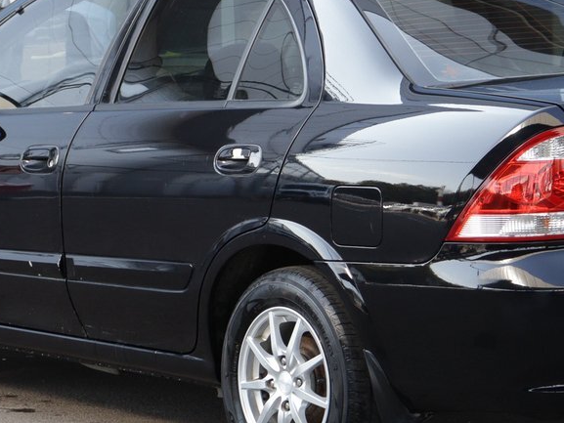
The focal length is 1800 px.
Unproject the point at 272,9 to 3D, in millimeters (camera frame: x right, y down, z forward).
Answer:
(-30, -620, 5519)

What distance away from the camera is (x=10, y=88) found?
6.45m

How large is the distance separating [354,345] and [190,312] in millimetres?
741

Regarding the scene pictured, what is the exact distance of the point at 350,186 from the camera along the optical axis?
4973mm

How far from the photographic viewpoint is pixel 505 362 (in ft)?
15.4

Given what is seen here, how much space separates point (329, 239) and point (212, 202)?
52 cm

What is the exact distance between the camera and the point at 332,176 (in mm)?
5025

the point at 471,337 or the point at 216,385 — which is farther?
the point at 216,385

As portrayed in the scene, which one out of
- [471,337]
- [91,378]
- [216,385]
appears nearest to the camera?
[471,337]

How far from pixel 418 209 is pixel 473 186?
0.61ft

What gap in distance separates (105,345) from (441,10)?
1614mm

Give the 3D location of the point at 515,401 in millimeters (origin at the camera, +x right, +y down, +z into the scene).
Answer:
(616, 503, 4739)

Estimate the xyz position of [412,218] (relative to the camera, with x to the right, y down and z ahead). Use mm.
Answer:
(347, 18, 4796)

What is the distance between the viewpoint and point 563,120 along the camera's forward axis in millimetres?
4627

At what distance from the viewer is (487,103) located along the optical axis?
477 centimetres

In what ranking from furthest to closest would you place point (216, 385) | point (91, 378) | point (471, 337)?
point (91, 378)
point (216, 385)
point (471, 337)

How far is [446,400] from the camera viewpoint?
191 inches

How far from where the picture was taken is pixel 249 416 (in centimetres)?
545

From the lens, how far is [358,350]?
502 centimetres

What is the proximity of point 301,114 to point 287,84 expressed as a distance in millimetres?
169

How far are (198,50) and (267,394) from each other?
1121 millimetres

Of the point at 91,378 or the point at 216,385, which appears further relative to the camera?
the point at 91,378
